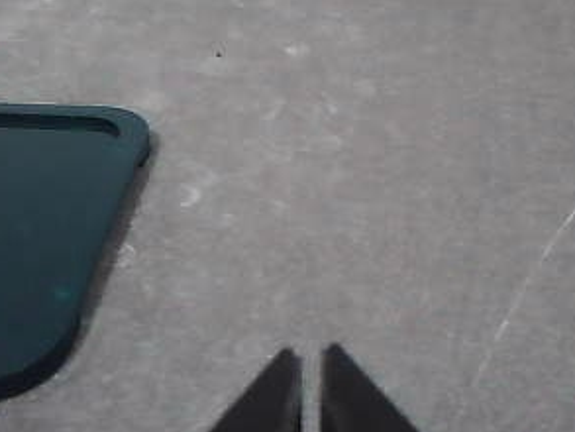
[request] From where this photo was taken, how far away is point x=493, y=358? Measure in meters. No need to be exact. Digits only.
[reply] 0.28
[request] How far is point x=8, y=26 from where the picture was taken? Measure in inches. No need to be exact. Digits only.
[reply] 19
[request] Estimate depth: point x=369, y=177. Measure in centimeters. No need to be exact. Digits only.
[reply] 37
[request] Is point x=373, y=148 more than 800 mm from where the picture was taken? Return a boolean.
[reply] False
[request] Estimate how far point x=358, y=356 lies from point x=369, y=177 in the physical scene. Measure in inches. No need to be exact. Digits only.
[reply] 4
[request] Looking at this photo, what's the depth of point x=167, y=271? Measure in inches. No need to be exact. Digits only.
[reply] 12
